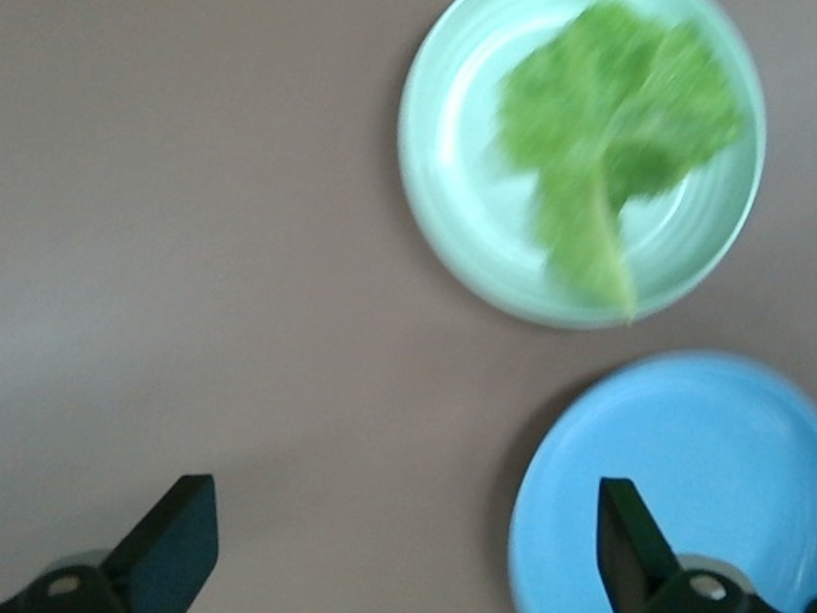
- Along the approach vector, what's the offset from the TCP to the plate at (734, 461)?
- ~19.9 centimeters
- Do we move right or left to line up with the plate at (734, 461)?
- right
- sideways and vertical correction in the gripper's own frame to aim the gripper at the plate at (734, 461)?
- right: 17.4 centimeters and down: 6.5 centimeters
